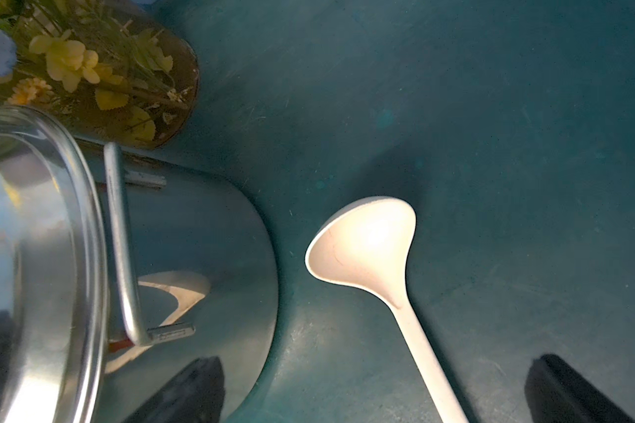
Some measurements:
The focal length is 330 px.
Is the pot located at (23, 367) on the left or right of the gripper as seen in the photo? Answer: Left.
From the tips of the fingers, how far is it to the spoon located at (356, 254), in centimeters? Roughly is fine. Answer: 16 centimeters.
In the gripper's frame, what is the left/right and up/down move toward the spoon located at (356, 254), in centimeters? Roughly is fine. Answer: Left by 1 centimeter and down by 7 centimeters.
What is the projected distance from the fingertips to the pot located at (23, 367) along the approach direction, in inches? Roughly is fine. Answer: 2 inches.
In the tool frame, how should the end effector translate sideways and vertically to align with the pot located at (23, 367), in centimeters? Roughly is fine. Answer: It's 17 centimeters left and 6 centimeters down in the gripper's frame.
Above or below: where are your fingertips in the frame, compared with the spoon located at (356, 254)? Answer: In the frame, the fingertips are below the spoon located at (356, 254).
